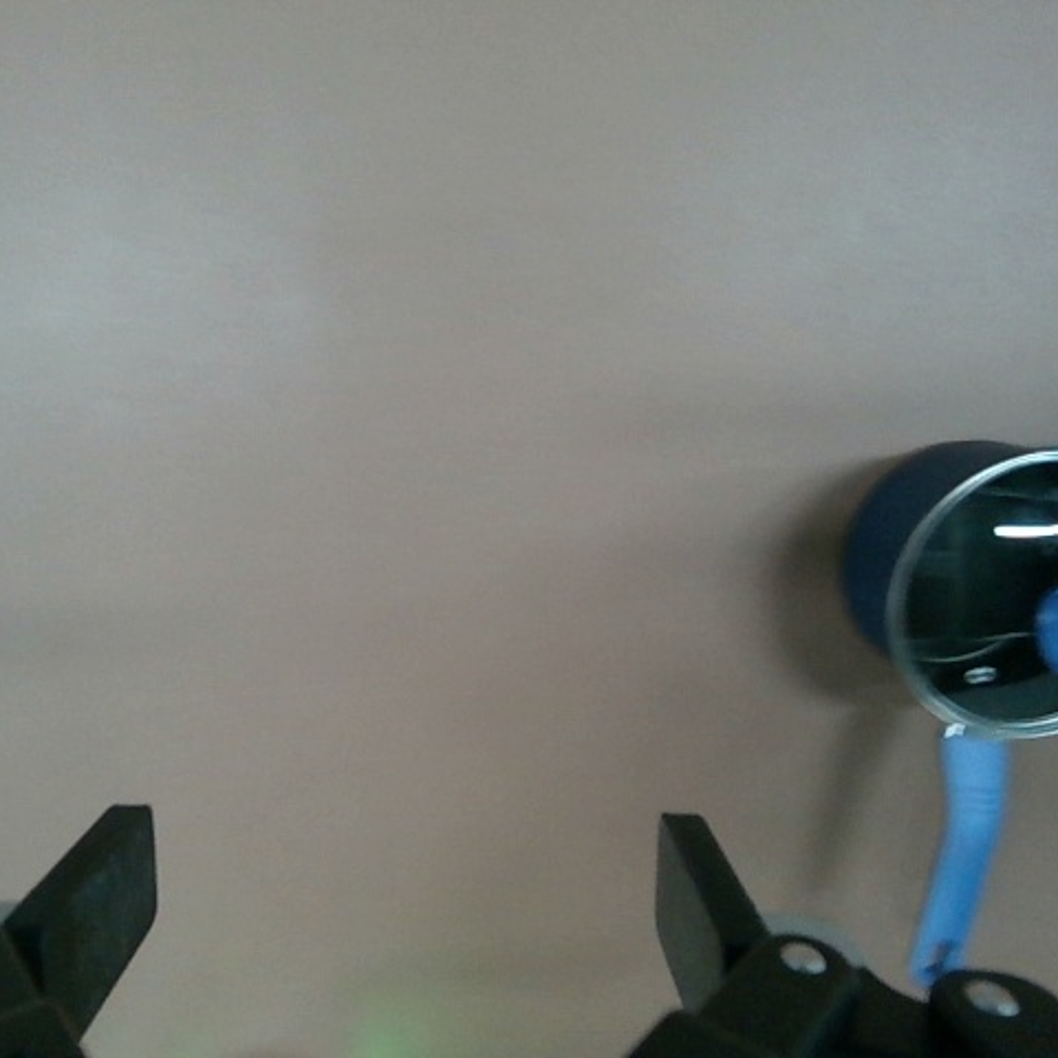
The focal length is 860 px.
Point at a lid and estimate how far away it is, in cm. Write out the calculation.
Location: (1023, 585)
Endpoints: (1023, 457), (1023, 735)
Size in pixels = 735 − 457 = 278 px
True size ≈ 16.7 cm
Depth = focal length × true size / size in pixels = 860 × 16.7 / 278 = 51.7 cm
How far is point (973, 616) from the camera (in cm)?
55.4
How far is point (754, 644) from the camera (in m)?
0.58
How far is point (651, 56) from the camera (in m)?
0.50
